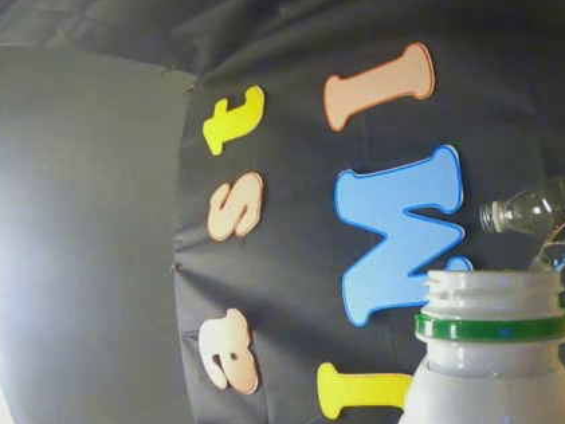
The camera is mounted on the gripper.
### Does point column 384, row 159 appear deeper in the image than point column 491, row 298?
yes

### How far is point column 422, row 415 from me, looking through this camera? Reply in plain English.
Point column 422, row 415 sits about 8.5 cm away.

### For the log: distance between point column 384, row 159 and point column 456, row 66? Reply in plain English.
My estimate is 27.0 cm.

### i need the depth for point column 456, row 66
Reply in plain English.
Estimated at 83.0 cm.

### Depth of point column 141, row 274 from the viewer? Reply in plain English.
I'd estimate 161.1 cm.

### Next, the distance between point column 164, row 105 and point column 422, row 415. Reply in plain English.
It's about 172.7 cm.

